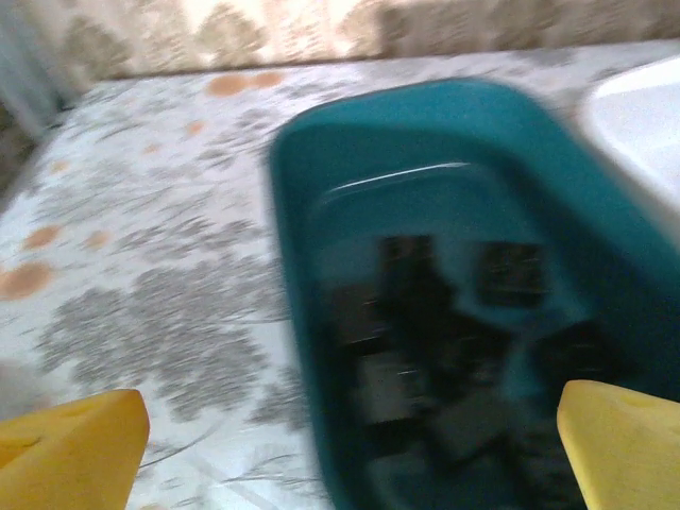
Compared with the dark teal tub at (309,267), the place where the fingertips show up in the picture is lower.
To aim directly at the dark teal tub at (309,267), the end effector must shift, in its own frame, down.
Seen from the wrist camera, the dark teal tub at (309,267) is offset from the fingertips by 2.2 cm to the left.
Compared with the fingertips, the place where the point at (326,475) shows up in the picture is lower.
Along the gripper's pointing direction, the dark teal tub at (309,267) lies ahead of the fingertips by 14.7 cm.
